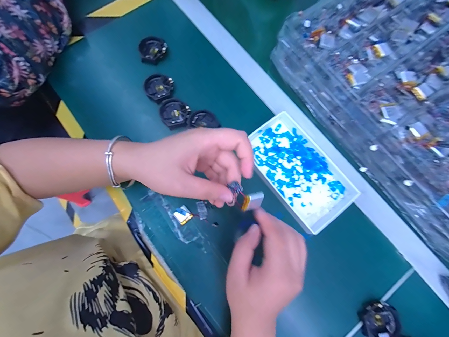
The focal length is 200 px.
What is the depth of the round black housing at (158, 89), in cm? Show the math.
Edge pixels: (158, 74), (158, 104)
True size ~ 5.3 cm
Size in the image = 104 - 74 = 30 px
Depth = focal length * true size / size in the image = 200 * 5.3 / 30 = 35.3 cm
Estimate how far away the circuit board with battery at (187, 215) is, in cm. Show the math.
Edge pixels: (173, 216), (207, 207)
True size ~ 5.4 cm
Size in the image = sqrt((207 - 173)**2 + (216 - 207)**2) = 35 px
Depth = focal length * true size / size in the image = 200 * 5.4 / 35 = 30.9 cm
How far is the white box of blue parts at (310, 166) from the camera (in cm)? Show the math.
Edge pixels: (259, 127), (337, 217)
True size ~ 19.1 cm
Size in the image = sqrt((337 - 259)**2 + (217 - 127)**2) = 119 px
Depth = focal length * true size / size in the image = 200 * 19.1 / 119 = 32.1 cm
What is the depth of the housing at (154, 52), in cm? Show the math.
Edge pixels: (138, 49), (168, 49)
True size ~ 5.4 cm
Size in the image = 168 - 138 = 30 px
Depth = focal length * true size / size in the image = 200 * 5.4 / 30 = 36.0 cm
